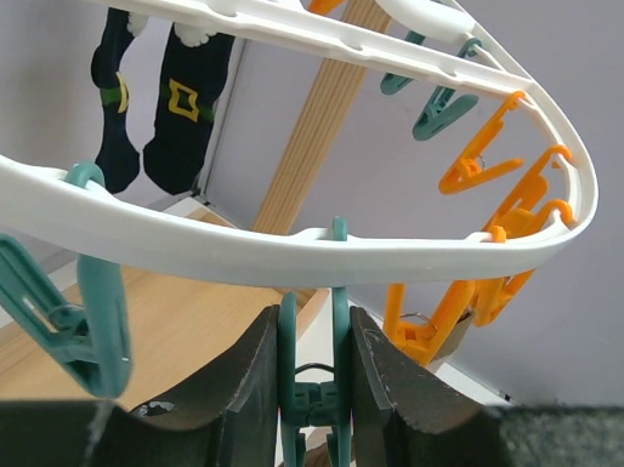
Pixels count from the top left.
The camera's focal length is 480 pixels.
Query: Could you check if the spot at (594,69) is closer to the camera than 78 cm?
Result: Yes
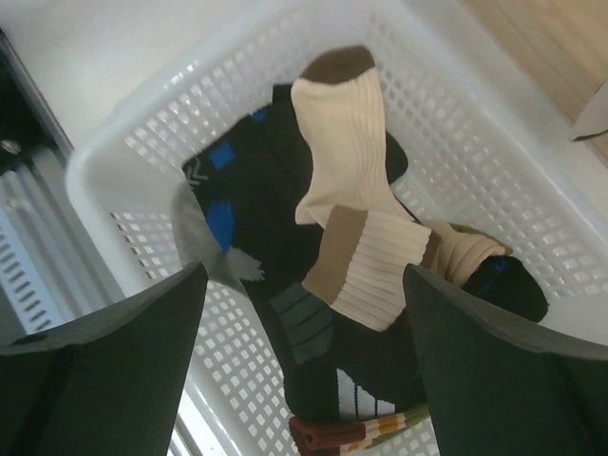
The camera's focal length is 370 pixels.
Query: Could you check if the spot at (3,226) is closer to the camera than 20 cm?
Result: No
